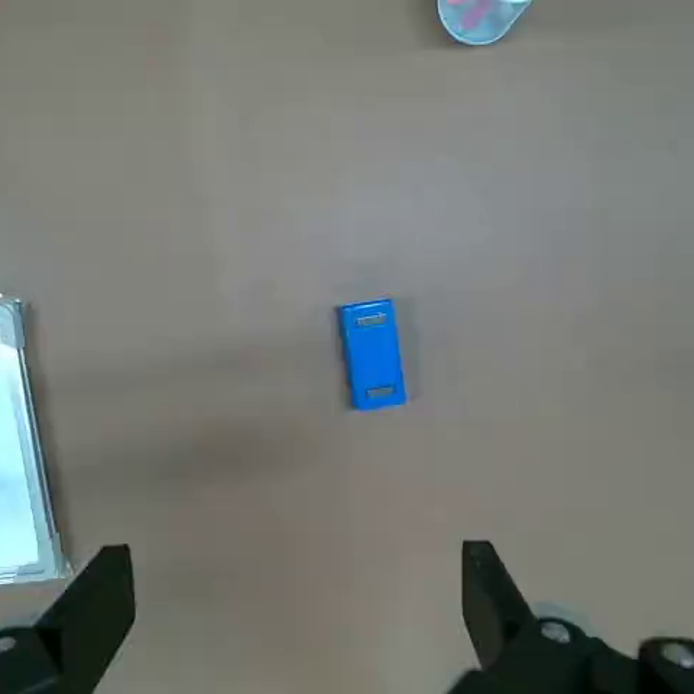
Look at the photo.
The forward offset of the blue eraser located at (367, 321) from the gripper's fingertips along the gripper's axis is 16.0 in.
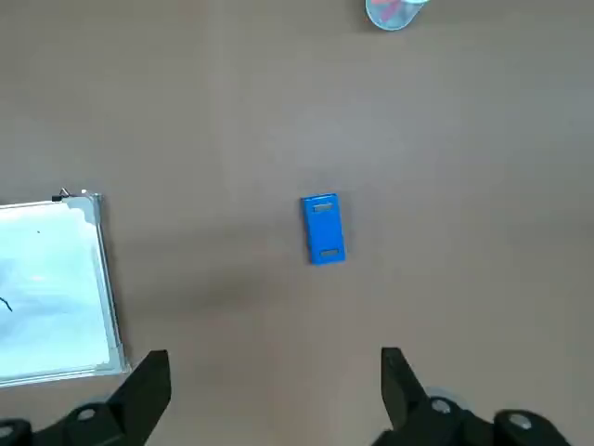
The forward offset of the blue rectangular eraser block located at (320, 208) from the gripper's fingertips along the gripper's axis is 16.1 in.
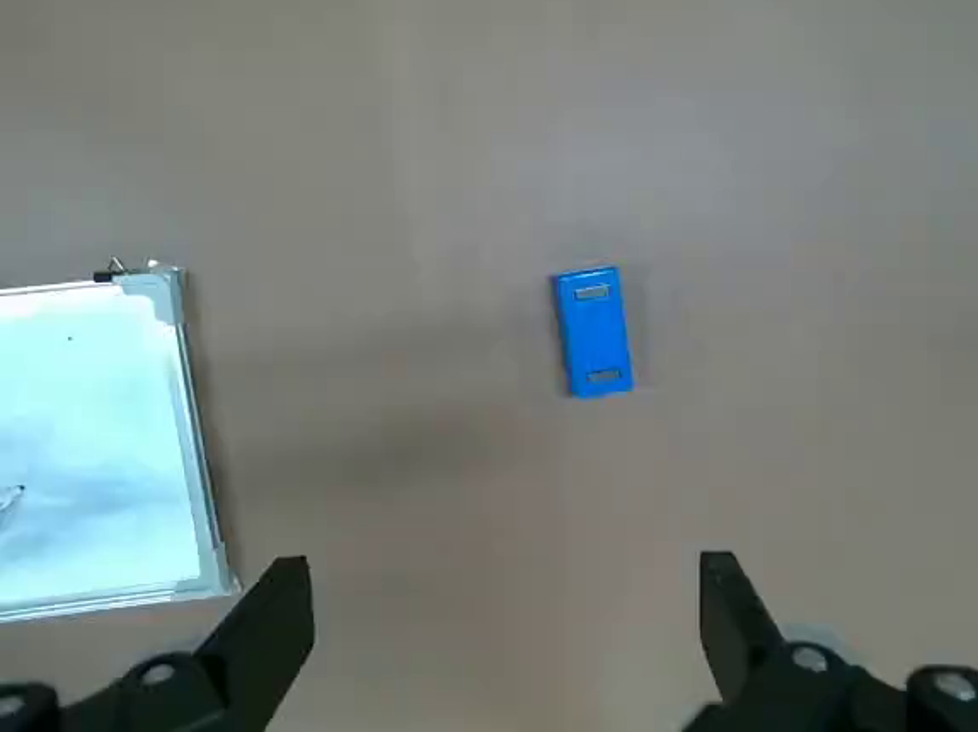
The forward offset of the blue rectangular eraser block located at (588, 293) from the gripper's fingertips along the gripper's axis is 16.1 in.
